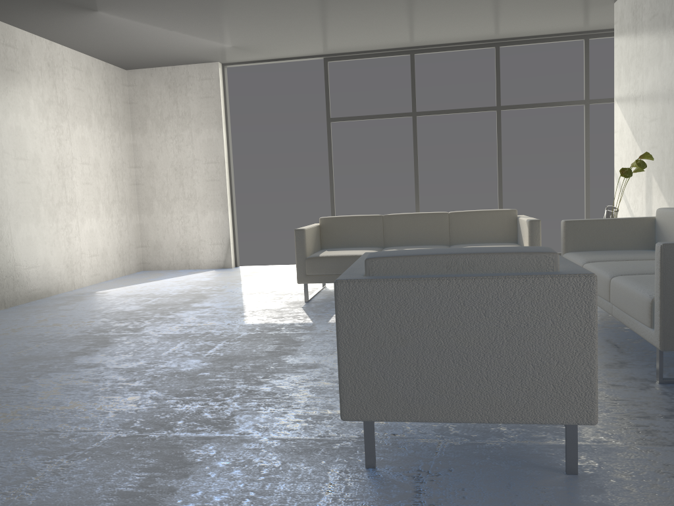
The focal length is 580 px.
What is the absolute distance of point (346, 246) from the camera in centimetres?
517

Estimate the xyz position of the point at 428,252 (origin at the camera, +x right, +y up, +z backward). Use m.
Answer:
(0.28, 0.00, -1.79)

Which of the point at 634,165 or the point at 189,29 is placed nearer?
the point at 634,165

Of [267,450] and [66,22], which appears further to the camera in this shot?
[66,22]

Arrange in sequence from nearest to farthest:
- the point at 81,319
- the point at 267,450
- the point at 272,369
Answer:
1. the point at 267,450
2. the point at 272,369
3. the point at 81,319

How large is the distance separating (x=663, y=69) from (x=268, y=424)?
4.00 m

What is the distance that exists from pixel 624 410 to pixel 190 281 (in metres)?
4.91

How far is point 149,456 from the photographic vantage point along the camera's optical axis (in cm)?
197

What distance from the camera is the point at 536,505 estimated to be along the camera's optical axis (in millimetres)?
1551

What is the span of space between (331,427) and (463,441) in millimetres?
481

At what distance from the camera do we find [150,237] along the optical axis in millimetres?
7391

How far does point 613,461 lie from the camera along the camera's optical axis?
5.82 ft

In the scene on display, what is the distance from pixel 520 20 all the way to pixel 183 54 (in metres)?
3.65

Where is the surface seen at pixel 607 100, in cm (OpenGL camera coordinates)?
(301, 170, -650)

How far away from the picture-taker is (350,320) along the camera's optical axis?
1.75 meters

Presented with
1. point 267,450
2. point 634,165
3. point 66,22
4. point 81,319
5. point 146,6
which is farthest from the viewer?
point 66,22

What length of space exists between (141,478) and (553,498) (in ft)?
4.00

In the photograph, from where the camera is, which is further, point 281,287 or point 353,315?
point 281,287

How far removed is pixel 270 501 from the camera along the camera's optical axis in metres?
1.64

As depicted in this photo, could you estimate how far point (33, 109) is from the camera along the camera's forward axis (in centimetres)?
551

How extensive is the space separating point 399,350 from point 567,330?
478 mm

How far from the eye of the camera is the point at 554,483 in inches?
65.5

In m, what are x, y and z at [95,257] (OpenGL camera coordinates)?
(-2.66, -0.05, -6.43)
